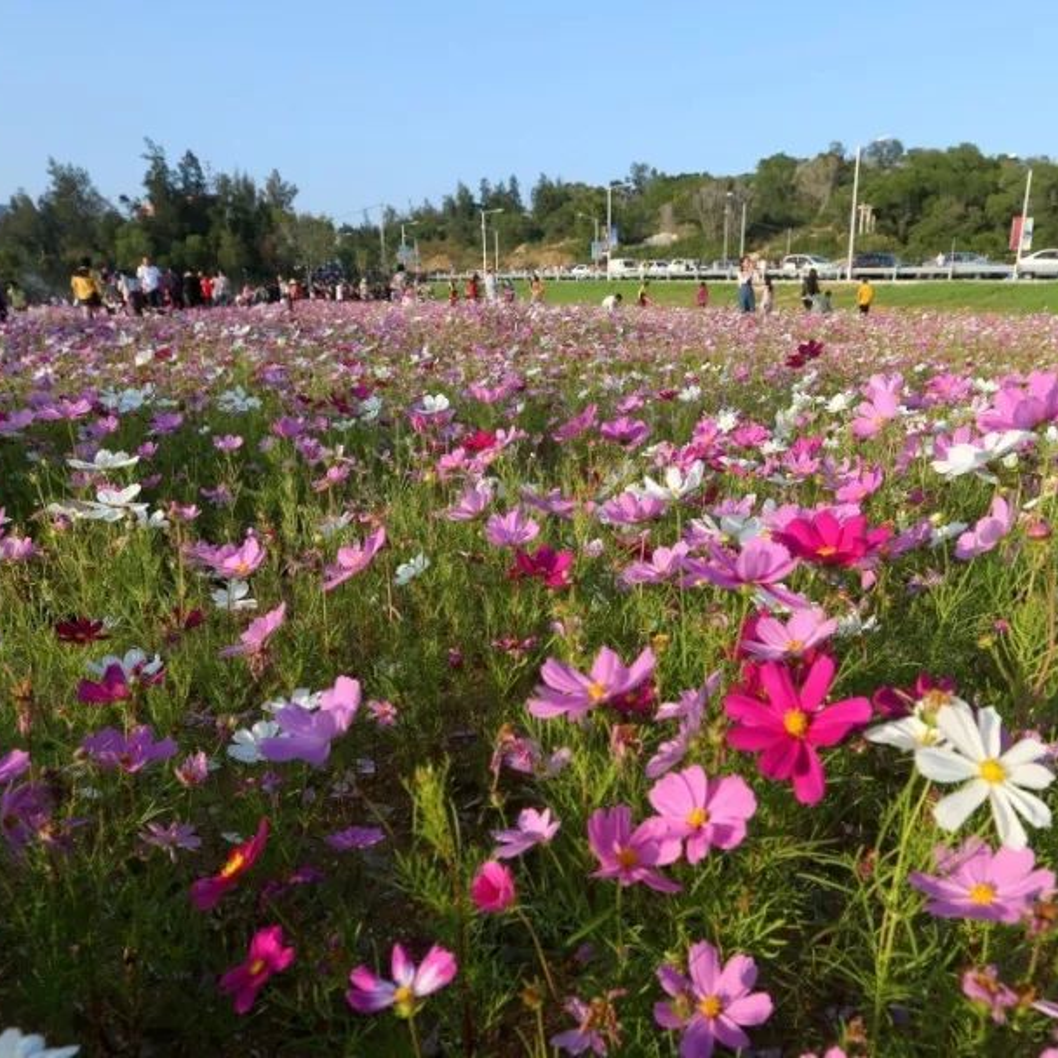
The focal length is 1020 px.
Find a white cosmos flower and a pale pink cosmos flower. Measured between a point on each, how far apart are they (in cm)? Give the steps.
White cosmos flower: pixel (985, 773), depth ≈ 57.7 cm
Pale pink cosmos flower: pixel (702, 813), depth ≈ 59.2 cm
Gap across the image ≈ 16.2 cm
Depth gap = 59.2 - 57.7 = 1.5 cm
Total distance = sqrt(gap across the image^2 + depth gap^2) = sqrt(16.2^2 + 1.5^2) = 16.3 cm
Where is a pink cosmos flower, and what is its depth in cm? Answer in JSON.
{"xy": [794, 724], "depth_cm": 58.0}
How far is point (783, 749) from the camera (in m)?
0.578
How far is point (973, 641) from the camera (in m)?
0.718
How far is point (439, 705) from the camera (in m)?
0.711
